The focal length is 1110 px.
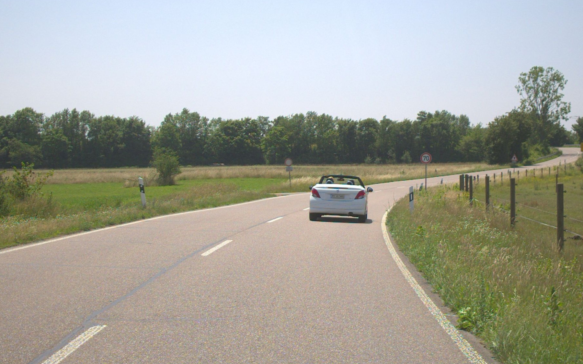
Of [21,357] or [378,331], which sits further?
[378,331]

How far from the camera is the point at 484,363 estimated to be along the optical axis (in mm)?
8590

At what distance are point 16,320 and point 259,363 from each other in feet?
10.3

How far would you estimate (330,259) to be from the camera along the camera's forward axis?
18.0m

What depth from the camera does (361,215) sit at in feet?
105

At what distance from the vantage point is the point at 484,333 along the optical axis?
1000cm

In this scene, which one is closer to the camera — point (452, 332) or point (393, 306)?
point (452, 332)

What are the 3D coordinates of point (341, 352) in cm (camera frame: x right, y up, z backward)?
(41, -139, -909)

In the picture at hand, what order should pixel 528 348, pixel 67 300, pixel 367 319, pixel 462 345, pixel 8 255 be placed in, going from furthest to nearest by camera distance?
pixel 8 255
pixel 67 300
pixel 367 319
pixel 462 345
pixel 528 348

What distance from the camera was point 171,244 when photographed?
20.4m

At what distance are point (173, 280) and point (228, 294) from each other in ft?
5.99

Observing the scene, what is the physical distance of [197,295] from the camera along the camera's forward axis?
42.1 ft

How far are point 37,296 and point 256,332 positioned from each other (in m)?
3.52

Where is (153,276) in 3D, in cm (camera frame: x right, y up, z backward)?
(-186, -126, -1498)

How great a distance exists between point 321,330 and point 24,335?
267 centimetres

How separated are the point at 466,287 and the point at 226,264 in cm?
554

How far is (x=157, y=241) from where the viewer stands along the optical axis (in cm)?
2126

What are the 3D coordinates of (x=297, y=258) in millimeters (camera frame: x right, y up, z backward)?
(101, -1246, -18274)

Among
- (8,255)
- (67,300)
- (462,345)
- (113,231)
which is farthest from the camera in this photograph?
(113,231)

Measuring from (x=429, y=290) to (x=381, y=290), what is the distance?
61 cm

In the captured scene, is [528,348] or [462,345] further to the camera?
[462,345]

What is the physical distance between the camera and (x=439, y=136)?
58.8 m

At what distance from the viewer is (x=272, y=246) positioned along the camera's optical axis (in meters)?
20.8
